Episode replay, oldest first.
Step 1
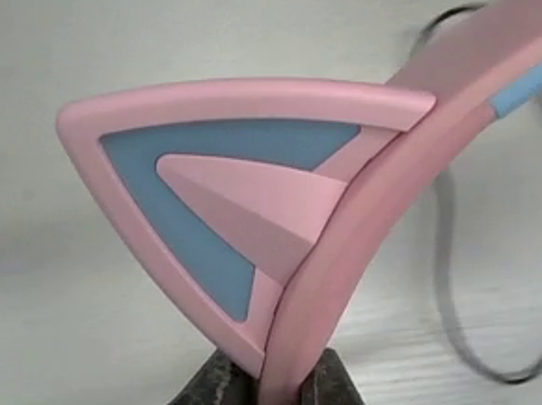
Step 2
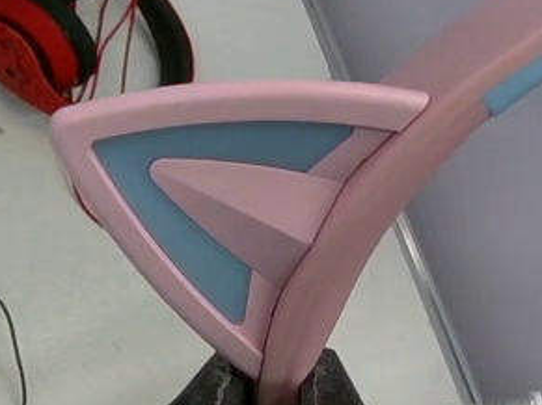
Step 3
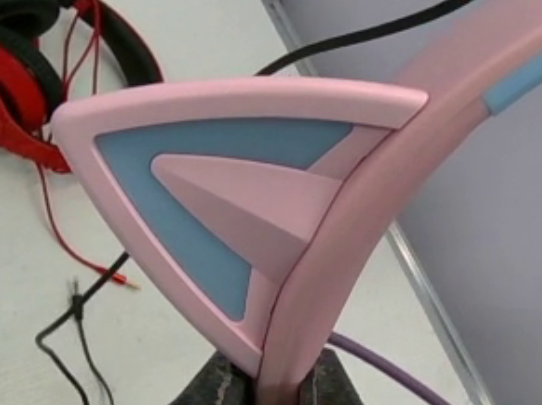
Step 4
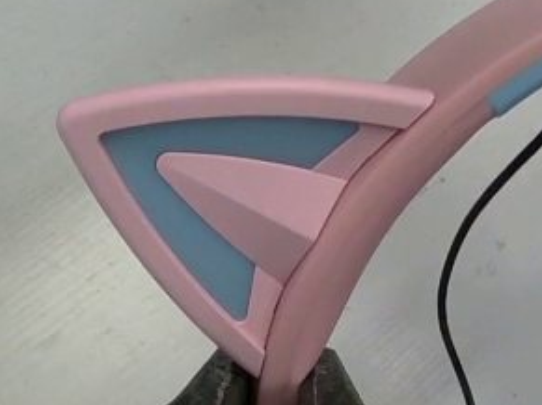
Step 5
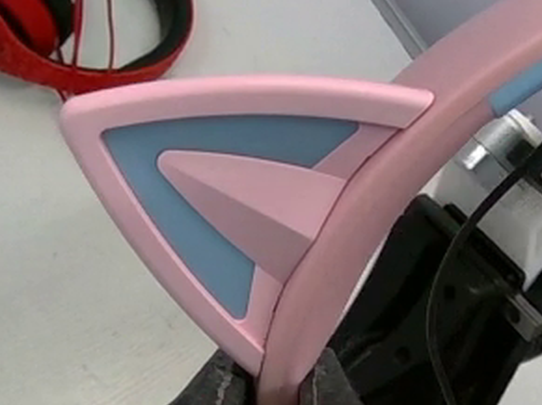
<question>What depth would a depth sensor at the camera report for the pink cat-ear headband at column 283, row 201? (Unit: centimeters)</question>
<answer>11.1cm</answer>
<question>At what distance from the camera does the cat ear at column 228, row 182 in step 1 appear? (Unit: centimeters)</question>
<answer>10.9cm</answer>
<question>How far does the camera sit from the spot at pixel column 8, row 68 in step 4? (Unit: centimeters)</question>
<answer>35.0cm</answer>
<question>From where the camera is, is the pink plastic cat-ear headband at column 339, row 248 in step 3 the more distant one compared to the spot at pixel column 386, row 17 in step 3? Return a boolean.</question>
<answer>false</answer>
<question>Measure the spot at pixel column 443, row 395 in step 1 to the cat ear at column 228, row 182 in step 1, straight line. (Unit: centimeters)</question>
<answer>25.3cm</answer>
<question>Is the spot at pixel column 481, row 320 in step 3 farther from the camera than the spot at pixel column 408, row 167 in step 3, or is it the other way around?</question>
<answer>the spot at pixel column 481, row 320 in step 3</answer>
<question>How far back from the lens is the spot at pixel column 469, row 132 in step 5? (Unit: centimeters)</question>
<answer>10.7cm</answer>
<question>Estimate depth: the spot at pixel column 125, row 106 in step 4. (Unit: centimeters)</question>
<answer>10.5cm</answer>
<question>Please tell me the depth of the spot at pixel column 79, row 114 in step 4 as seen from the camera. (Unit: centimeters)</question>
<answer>10.6cm</answer>
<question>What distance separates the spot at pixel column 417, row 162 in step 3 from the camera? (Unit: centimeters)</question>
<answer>10.7cm</answer>
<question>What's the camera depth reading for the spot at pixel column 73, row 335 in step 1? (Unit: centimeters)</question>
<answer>29.8cm</answer>
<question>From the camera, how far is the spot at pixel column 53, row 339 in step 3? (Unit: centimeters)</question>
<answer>55.2cm</answer>
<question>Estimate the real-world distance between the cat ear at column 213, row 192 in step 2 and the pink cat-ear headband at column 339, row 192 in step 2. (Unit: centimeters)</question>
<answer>1.9cm</answer>
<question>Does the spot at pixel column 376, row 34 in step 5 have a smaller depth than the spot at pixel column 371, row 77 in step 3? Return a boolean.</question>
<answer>true</answer>
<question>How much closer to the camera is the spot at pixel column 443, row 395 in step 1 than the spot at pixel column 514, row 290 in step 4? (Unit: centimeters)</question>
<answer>6.2cm</answer>
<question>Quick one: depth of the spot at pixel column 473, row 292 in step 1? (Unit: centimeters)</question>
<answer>32.9cm</answer>
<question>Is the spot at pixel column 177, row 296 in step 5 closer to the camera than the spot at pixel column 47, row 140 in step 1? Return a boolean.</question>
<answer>true</answer>
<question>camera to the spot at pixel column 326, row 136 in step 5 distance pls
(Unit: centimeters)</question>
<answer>10.7cm</answer>
